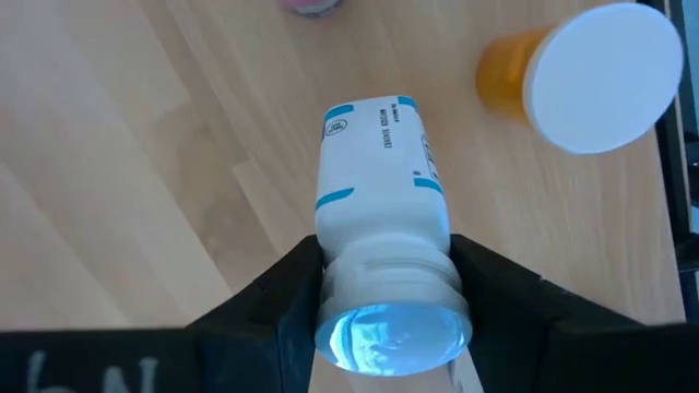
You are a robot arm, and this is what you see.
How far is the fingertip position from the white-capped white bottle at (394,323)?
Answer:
About 3.0 cm
